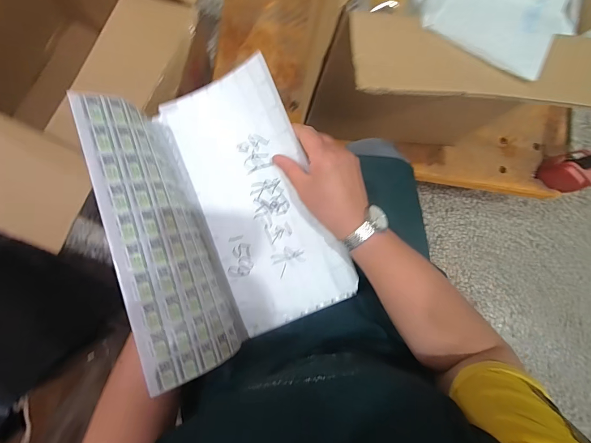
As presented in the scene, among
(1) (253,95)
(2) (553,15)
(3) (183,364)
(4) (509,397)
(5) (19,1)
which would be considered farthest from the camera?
(5) (19,1)

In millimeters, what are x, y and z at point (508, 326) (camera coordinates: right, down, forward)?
(618, 305, 961)

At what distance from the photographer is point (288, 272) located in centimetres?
39.7

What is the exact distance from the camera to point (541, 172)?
0.779 m

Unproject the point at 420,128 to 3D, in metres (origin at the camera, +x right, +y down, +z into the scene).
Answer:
(0.268, -0.200, 0.712)

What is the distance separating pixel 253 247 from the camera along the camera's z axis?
1.300 feet

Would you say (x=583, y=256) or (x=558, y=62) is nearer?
(x=558, y=62)

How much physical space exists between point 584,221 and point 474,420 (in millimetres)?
1110

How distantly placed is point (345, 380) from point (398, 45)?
0.390 meters

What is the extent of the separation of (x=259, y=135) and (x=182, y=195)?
0.378 feet

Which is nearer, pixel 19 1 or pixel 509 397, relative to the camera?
pixel 509 397

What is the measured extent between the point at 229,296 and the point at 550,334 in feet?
3.412

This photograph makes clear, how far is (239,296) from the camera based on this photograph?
39.4 centimetres

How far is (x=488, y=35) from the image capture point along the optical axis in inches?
14.25

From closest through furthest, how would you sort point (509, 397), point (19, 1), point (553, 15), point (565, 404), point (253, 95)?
point (509, 397), point (253, 95), point (553, 15), point (19, 1), point (565, 404)

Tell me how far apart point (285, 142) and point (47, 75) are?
2.836ft

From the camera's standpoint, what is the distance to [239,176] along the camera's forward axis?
0.396 meters

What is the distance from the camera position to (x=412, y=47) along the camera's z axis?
41.2 cm

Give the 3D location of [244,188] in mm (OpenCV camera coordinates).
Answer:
(-62, -39, 396)

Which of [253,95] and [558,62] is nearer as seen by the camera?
[253,95]

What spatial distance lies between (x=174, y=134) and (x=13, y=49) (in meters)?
0.708

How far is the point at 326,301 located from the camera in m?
0.400

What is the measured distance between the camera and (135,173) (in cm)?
31.7
